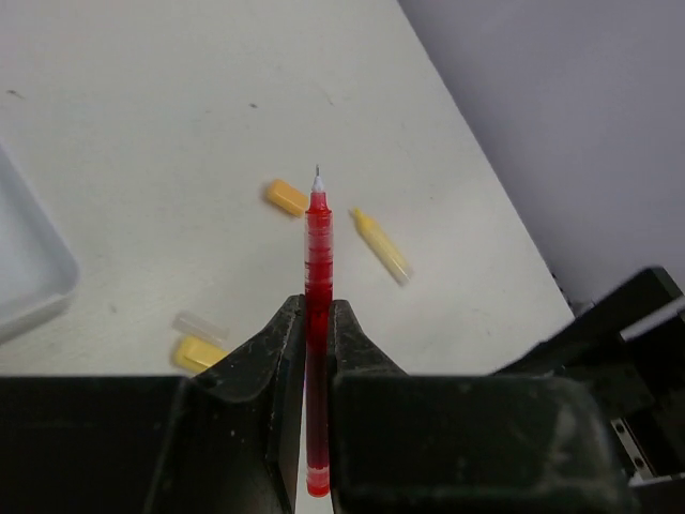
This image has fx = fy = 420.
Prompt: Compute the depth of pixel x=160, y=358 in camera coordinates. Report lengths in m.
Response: Estimated at 0.316m.

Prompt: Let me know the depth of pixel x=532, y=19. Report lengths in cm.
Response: About 62.8cm.

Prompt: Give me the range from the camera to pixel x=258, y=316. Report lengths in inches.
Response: It's about 14.7in away.

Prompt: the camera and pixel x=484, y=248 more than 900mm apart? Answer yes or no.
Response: no

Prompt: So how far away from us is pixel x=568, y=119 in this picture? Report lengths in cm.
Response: Close to 65.0cm.

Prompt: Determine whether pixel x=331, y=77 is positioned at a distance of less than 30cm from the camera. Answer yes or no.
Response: no

